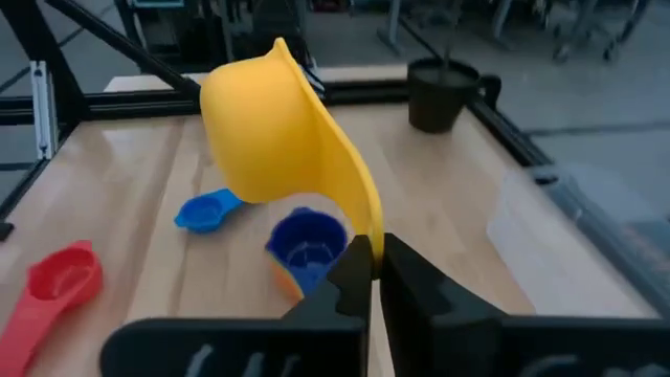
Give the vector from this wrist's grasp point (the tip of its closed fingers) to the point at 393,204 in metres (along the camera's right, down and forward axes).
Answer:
(0.064, -0.001, 0.339)

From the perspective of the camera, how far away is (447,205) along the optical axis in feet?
1.476

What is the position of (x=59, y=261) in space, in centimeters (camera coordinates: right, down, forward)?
(-27.6, 7.0, 33.4)

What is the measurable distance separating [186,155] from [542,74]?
312.1cm

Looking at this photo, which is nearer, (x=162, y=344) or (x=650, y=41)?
(x=162, y=344)

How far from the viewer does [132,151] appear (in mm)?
516

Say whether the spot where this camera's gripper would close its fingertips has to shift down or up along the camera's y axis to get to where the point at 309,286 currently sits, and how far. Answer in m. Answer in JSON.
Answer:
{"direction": "down", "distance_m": 0.062}

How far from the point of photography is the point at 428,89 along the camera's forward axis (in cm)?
51.5

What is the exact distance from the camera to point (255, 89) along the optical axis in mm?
134

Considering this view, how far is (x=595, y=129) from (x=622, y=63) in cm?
139.4

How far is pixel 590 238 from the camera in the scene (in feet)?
1.336

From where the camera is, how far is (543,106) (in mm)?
2389

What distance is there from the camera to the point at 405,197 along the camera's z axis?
459 millimetres

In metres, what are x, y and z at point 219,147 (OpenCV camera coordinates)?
(-0.048, -0.018, 0.139)

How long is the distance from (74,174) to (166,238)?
20.4 cm

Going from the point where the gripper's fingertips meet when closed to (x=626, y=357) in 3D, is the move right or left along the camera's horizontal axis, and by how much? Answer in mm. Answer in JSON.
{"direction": "right", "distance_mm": 20}

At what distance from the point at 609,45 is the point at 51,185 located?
13.658 ft

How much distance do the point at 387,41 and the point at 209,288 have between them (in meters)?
3.213

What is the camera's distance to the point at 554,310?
32.9 centimetres

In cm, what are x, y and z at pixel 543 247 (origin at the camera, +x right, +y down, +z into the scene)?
(24.1, 6.6, 39.2)

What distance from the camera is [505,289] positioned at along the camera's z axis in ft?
1.178

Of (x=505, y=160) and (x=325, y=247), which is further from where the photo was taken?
(x=505, y=160)

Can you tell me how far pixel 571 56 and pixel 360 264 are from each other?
3.911m

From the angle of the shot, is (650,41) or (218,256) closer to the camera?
(218,256)

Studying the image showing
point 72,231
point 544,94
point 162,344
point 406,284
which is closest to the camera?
point 162,344

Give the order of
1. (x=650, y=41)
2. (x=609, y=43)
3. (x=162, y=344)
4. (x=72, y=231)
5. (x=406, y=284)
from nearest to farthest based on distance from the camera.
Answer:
(x=162, y=344) → (x=406, y=284) → (x=72, y=231) → (x=609, y=43) → (x=650, y=41)

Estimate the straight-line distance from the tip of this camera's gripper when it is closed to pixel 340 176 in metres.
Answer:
0.031
